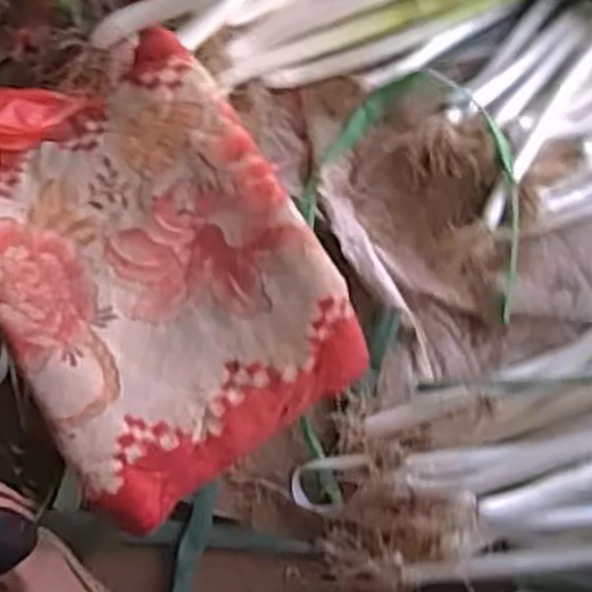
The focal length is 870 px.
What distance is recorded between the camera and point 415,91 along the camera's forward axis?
3.488 ft

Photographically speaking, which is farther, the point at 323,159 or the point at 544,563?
the point at 323,159

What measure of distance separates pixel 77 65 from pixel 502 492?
69.8 cm

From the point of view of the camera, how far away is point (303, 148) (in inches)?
43.60

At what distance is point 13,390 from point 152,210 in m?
0.307

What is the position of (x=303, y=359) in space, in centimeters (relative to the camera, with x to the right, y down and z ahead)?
(0.8, 6.2, 84.8)

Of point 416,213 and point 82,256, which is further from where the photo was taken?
point 416,213

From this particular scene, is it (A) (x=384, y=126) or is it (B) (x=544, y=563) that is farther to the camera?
(A) (x=384, y=126)

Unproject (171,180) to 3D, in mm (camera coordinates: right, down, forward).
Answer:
(-124, -115, 868)

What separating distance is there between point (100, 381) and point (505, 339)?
47.3 centimetres

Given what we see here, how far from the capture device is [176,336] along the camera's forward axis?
0.834m

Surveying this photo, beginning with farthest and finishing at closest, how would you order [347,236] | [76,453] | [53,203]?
[347,236] → [53,203] → [76,453]

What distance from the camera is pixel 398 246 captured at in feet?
3.433

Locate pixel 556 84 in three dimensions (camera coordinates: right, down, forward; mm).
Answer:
(308, -250, 1012)

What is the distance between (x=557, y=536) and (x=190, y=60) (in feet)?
1.968

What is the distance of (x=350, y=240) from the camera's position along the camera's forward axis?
101.3 centimetres

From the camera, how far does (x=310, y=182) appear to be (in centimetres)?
105.8

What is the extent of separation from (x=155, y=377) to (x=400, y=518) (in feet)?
0.976

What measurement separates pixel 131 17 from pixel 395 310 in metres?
0.466

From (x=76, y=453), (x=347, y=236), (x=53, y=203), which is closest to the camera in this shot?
(x=76, y=453)

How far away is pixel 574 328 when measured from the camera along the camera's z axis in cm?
98.7

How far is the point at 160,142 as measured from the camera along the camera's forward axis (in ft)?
2.827

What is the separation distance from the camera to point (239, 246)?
83.5cm
